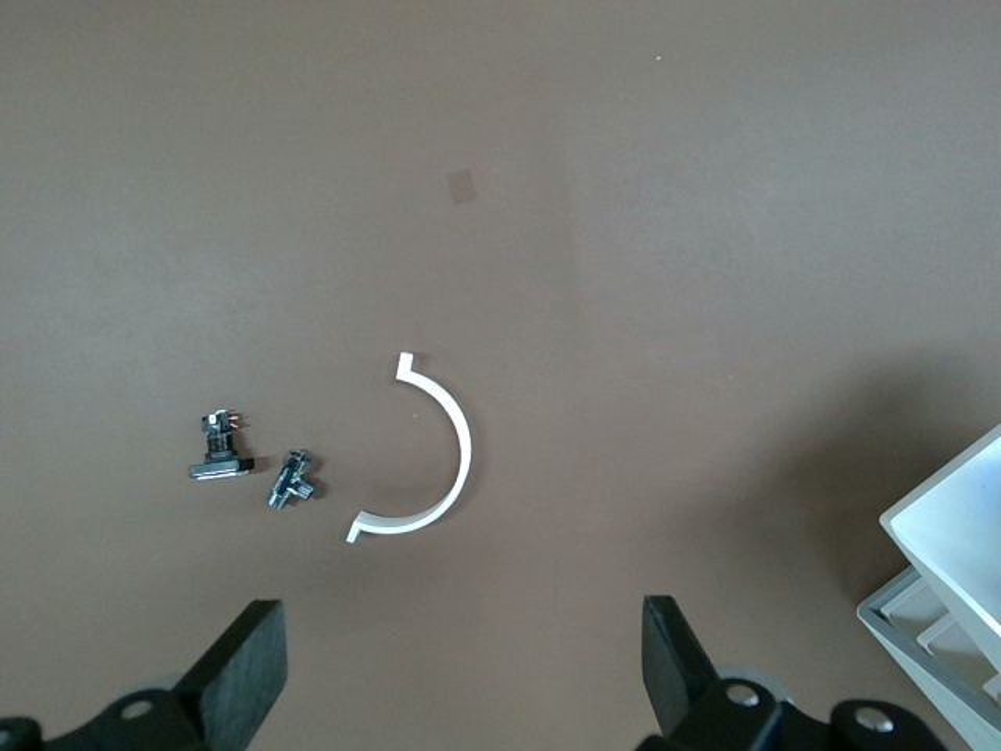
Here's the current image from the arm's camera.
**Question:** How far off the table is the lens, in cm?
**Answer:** 59.1

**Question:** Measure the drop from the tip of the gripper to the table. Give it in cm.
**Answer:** 43.5

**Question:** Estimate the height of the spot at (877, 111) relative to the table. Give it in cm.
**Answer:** 0.0

